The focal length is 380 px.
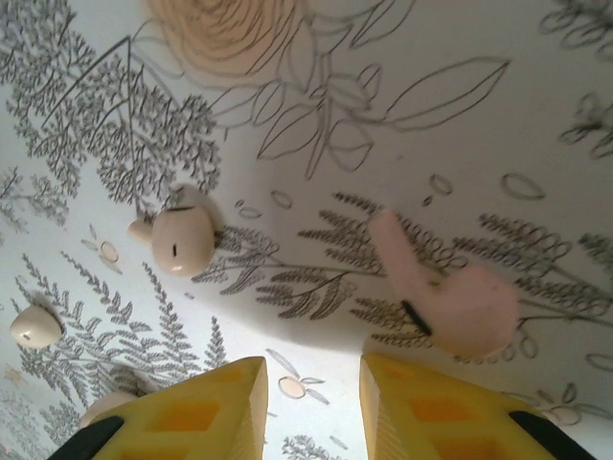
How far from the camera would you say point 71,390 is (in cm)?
18.2

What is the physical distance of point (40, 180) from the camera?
0.125m

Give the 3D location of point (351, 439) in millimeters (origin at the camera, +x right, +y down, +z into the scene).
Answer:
(12, 60, 107)

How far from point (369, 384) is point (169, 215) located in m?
0.061

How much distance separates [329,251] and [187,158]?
0.043m

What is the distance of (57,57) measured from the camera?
0.326ft

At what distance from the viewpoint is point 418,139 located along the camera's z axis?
0.068 m

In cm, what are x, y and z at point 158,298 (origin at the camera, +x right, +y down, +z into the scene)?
(-4.9, 2.2, 12.1)

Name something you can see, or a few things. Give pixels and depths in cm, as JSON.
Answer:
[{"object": "loose earbud", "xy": [450, 292], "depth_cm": 7.6}, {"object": "worktop", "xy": [316, 96], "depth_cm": 7.3}]

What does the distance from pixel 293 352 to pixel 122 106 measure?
79mm

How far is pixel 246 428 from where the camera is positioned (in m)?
0.068

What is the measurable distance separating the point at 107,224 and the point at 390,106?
0.313ft

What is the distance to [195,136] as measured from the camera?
89 mm

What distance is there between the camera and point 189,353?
125 millimetres

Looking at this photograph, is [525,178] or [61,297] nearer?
[525,178]

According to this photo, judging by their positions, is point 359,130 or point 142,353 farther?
point 142,353

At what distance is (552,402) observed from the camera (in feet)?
0.248

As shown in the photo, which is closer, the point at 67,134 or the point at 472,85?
the point at 472,85
